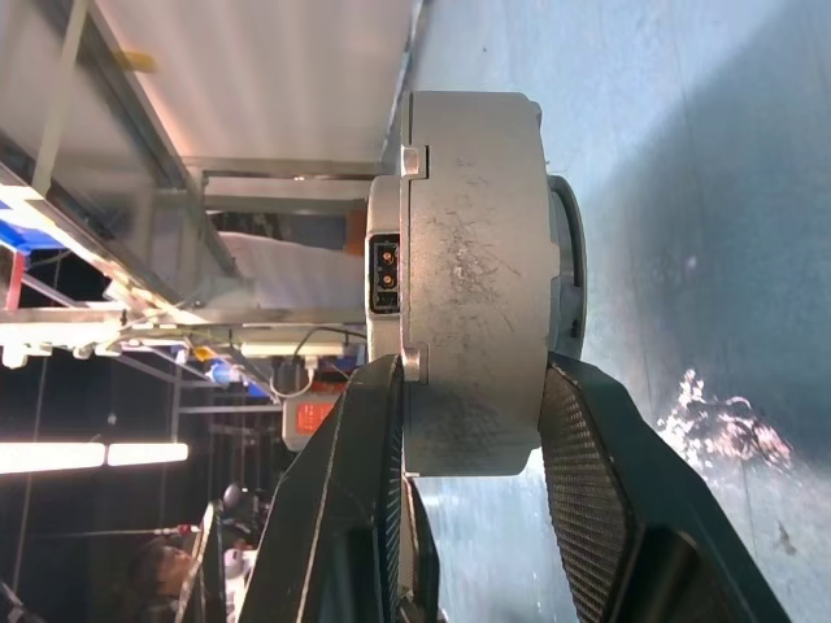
The copper-wound grey motor housing width?
0.047 m

Please tell me how long the copper-wound grey motor housing is.
0.077 m

